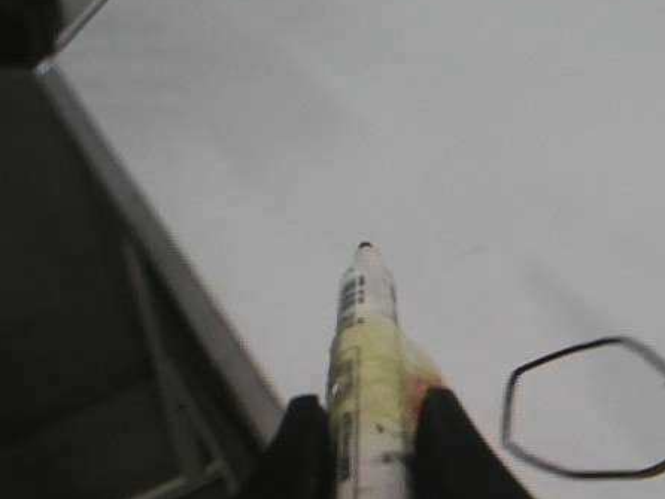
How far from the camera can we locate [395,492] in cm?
9.5

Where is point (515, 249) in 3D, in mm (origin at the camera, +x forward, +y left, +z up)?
(329, -83, 0)

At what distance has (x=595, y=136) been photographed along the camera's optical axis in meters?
0.329

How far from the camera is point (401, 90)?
16.02 inches

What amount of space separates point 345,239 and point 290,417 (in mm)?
283

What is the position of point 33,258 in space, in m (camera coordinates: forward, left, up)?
(1.151, 0.454, -0.014)

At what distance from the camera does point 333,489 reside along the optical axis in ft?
0.320

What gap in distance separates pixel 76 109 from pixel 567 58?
0.385 meters

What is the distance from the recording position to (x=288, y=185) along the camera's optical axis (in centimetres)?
42.8

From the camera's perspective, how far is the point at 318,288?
1.261ft

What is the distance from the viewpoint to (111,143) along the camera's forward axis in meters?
0.544

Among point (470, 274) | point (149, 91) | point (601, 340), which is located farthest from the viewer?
point (149, 91)

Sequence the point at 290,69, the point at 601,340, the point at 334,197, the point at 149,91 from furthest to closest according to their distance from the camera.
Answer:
the point at 149,91, the point at 290,69, the point at 334,197, the point at 601,340

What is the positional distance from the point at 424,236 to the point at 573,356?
0.097m

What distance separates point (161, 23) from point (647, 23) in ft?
1.215

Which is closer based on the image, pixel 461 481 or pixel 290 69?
pixel 461 481

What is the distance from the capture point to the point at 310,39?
0.469 m

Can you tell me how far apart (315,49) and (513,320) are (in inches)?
9.16

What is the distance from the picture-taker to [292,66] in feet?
1.537

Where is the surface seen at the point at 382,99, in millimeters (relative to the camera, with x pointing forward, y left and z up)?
(413, -28, 85)

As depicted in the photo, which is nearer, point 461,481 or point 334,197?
point 461,481

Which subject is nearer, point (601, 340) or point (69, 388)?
point (601, 340)

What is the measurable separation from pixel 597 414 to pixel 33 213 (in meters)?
0.985
